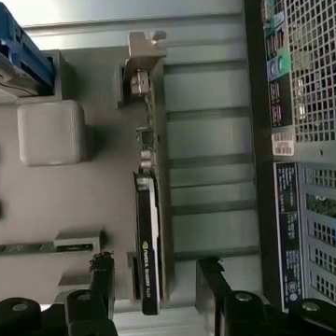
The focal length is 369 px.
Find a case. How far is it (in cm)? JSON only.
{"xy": [333, 72], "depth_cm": 20.3}
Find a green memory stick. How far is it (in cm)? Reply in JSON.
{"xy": [5, 249], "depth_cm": 28.8}
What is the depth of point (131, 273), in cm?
29.9
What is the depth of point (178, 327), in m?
0.314
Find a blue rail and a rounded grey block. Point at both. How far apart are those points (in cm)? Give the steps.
Blue rail: at (9, 38), depth: about 16.0 cm
Rounded grey block: at (51, 131), depth: about 16.3 cm
Difference in the image plane: about 4.4 cm
Depth difference = 16.3 - 16.0 = 0.3 cm
Total distance = sqrt(difference in the image plane^2 + depth difference^2) = sqrt(4.4^2 + 0.3^2) = 4.4 cm
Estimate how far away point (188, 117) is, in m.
0.310
